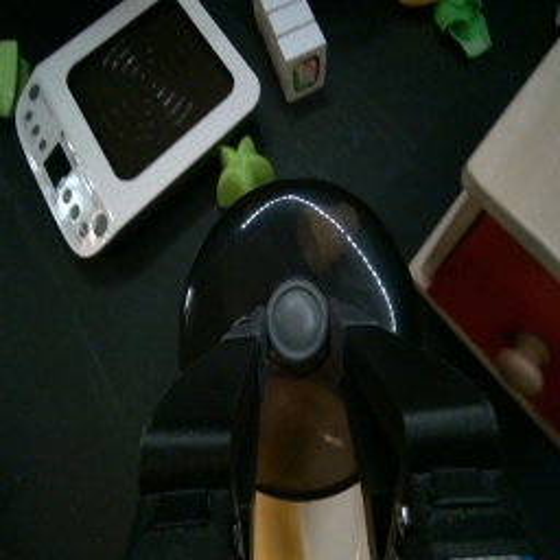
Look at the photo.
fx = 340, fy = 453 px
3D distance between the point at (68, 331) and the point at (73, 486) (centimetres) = 8.6
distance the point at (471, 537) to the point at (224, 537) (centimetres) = 4.7
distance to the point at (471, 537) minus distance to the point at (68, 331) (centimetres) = -20.5
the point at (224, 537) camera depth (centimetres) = 6.6
